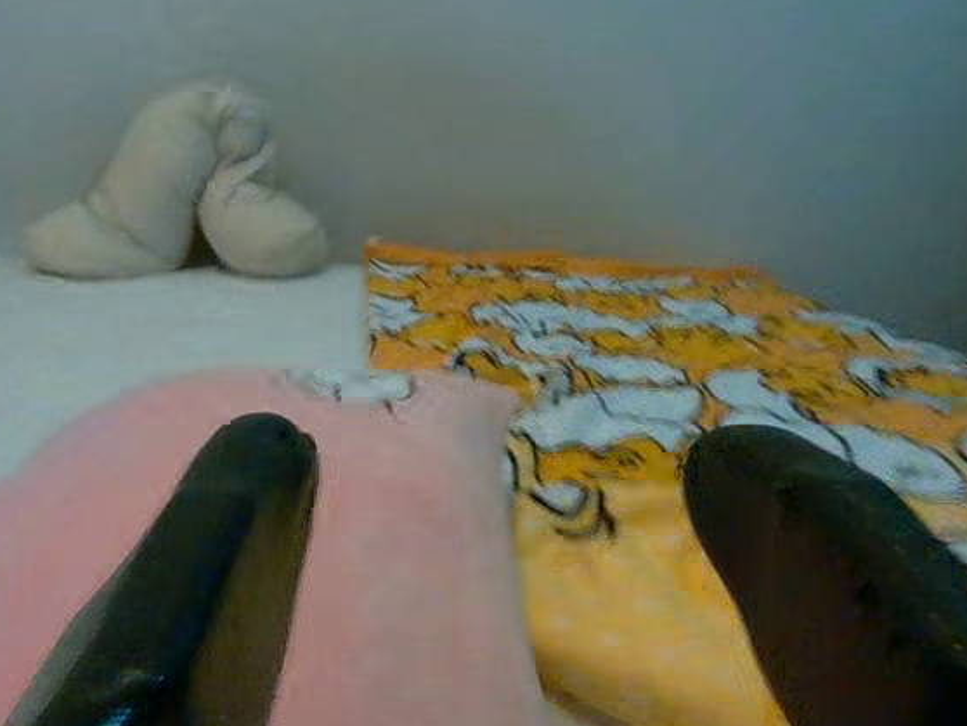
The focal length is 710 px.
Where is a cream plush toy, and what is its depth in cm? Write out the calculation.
Location: (196, 153)
Edges: (174, 93), (177, 268)
Apparent span = sqrt((177 - 174)^2 + (268 - 93)^2) = 175 px
Real span: about 27.5 cm
Distance = focal length * real span / apparent span = 710 * 27.5 / 175 = 111.6 cm
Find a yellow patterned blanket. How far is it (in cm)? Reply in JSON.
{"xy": [631, 357], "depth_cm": 83.6}
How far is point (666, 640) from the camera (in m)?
0.33
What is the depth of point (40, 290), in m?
1.02
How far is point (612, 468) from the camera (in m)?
0.56
